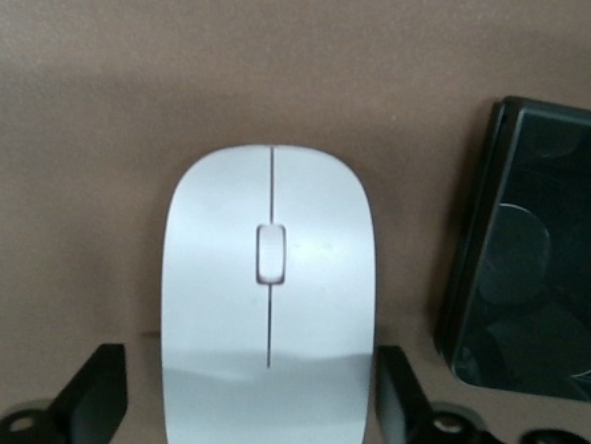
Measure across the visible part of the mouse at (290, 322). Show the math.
Physical size ≈ 5.5 cm
Edges: (161, 322), (373, 322)
Apparent size = 373 - 161 = 212 px
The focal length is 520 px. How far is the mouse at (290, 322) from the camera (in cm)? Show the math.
Distance = focal length · physical size / apparent size = 520 · 5.5 / 212 = 13.5 cm
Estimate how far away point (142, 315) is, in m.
0.156
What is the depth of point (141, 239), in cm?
15.1
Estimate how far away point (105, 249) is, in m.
0.151
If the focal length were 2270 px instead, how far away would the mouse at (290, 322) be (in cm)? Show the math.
Distance = focal length · physical size / apparent size = 2270 · 5.5 / 212 = 58.9 cm
